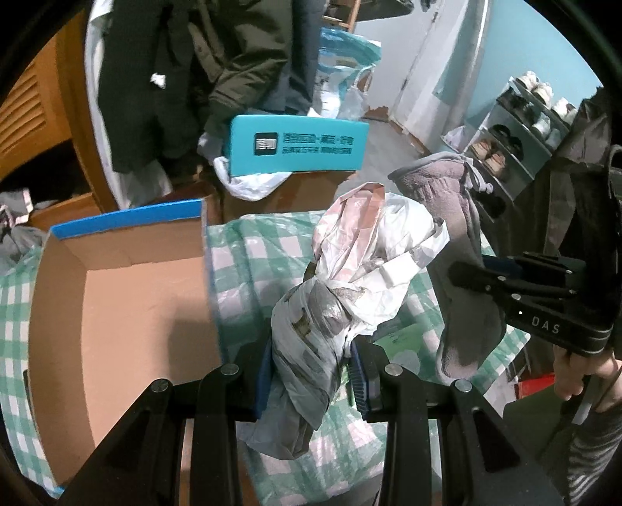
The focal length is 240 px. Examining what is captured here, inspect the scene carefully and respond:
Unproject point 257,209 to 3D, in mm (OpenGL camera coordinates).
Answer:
(-138, 141, -610)

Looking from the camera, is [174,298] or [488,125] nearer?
[174,298]

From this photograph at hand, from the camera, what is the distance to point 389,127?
5.274ft

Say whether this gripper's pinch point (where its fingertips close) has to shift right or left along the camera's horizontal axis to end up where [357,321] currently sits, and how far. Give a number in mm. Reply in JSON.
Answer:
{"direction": "right", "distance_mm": 20}

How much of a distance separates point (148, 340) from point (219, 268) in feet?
0.45

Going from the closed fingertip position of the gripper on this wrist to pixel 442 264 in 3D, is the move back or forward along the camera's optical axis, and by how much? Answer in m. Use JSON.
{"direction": "forward", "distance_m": 0.038}

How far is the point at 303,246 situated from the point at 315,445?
0.27 meters

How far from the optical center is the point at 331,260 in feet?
0.34

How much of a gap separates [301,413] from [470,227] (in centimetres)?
17.8

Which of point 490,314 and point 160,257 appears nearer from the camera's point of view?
point 490,314

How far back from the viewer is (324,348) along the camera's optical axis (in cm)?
9.2

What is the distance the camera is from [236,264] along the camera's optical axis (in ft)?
1.02

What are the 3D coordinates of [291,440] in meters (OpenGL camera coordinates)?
(-0.008, -0.075, -0.080)

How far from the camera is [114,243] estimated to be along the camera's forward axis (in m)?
0.22

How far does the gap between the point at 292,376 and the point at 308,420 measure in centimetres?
2.2

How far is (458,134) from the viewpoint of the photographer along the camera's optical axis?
1030 millimetres

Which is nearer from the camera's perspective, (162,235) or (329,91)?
(162,235)

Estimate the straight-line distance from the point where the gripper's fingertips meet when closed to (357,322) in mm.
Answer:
42

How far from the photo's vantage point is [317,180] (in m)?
0.60

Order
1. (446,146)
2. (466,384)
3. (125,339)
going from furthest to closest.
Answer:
(446,146), (125,339), (466,384)

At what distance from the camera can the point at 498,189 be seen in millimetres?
872

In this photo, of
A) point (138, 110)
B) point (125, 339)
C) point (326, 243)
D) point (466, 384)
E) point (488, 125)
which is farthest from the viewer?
point (488, 125)

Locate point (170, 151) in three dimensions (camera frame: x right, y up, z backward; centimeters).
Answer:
(-31.3, 25.0, -42.8)

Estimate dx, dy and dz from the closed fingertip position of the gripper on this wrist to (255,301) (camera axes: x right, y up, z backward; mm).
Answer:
(-66, -14, -156)

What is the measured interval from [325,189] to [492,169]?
90.5 cm

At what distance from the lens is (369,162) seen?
1.22 meters

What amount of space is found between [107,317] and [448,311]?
0.39 m
